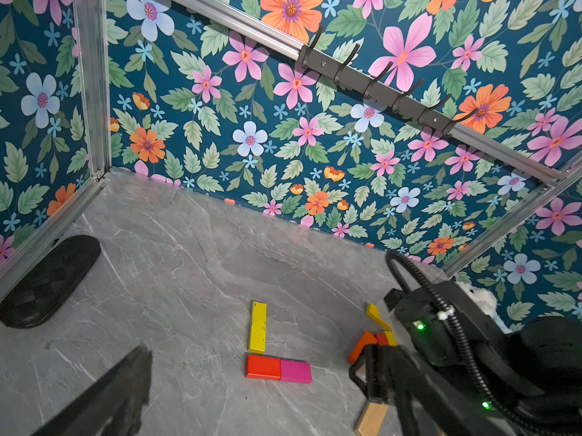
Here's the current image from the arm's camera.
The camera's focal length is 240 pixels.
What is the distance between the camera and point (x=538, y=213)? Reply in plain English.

Roughly 748 mm from the viewpoint.

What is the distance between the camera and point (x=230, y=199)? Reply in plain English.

Roughly 715 mm from the viewpoint.

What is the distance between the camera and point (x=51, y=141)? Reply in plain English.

Roughly 444 mm from the viewpoint.

